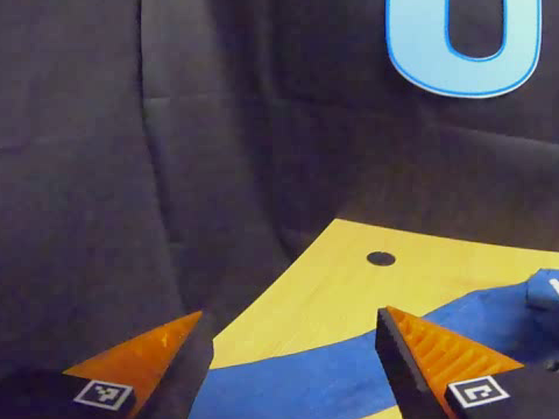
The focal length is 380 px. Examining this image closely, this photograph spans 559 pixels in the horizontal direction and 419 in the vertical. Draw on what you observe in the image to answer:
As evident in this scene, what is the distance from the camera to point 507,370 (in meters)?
0.080

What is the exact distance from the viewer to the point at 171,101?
67.4 cm

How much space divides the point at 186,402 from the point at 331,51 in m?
0.660

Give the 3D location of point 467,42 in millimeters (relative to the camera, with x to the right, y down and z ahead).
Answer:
(323, -311, 514)

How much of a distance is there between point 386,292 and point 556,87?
50.1 cm

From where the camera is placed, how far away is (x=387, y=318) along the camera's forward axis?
14.4cm

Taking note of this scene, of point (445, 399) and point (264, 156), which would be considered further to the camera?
point (264, 156)

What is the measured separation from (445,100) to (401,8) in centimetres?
20.2

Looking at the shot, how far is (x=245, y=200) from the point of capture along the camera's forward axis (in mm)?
844

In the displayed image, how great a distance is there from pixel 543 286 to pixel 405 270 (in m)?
0.259

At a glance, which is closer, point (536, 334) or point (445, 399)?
point (445, 399)

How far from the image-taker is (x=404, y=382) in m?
0.103

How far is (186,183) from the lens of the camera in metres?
0.748

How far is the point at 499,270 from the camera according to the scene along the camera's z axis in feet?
2.000

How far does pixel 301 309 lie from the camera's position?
0.545 metres

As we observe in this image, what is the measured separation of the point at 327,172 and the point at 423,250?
0.868 ft

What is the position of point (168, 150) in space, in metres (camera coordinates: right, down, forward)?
(-0.221, -0.127, 0.704)

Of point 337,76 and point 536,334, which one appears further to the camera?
point 337,76

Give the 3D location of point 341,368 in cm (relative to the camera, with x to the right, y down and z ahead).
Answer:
(7.2, 22.2, 41.2)

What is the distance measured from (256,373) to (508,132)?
0.595 meters

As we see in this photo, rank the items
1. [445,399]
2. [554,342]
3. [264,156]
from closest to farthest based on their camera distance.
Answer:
[445,399] < [554,342] < [264,156]

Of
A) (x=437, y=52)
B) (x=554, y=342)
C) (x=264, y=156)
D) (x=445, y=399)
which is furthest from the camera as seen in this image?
(x=264, y=156)

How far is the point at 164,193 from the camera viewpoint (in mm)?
738
